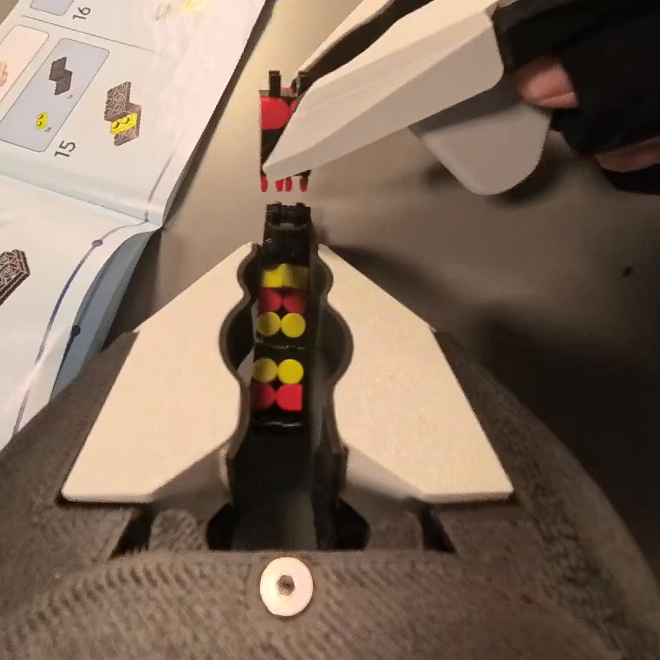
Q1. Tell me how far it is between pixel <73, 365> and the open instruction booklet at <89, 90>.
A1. 4.4 inches

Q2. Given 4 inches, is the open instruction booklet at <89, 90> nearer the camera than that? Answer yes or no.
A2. No.

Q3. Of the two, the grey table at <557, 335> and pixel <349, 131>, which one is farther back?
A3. The grey table at <557, 335> is deeper.

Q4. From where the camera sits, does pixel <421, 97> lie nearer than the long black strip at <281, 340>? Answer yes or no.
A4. Yes.

